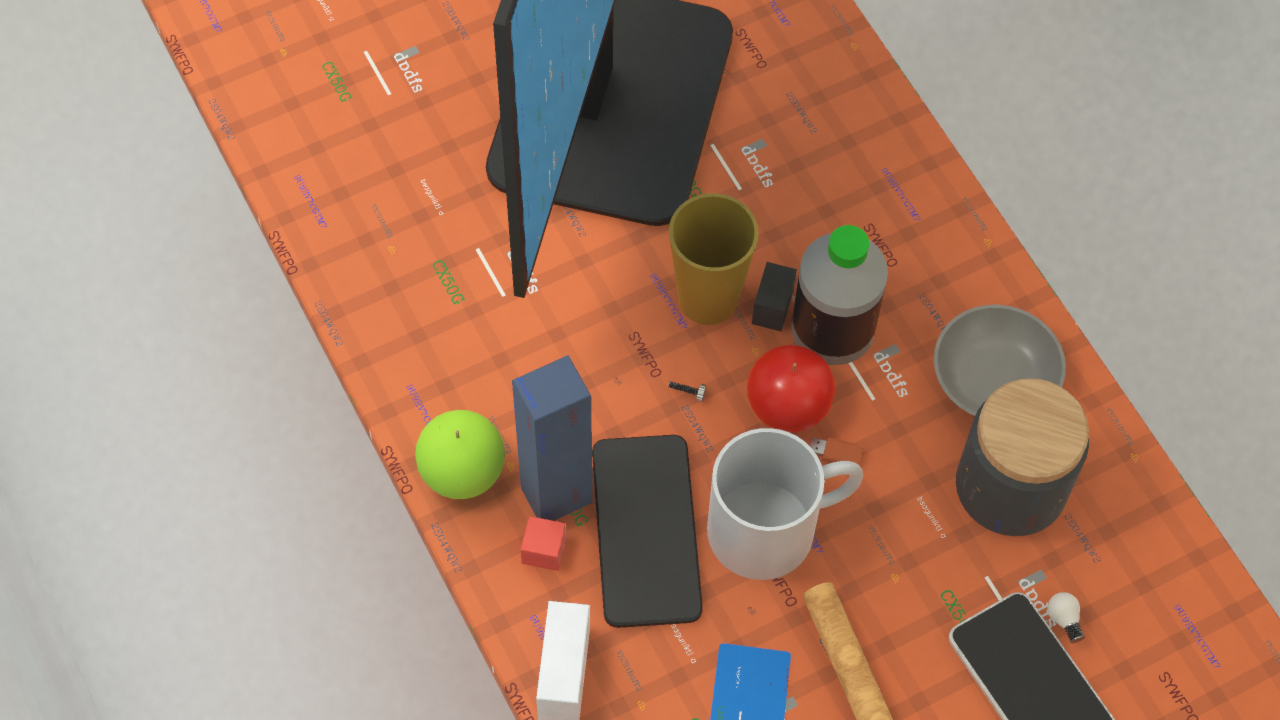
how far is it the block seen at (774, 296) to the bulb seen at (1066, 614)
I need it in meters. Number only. 0.34
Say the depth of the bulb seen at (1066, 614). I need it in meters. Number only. 1.70
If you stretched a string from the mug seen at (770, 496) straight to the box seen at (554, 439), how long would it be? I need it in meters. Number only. 0.22
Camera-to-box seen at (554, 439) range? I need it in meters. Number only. 1.62
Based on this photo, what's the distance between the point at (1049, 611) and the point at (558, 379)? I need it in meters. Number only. 0.42
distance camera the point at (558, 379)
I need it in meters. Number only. 1.59
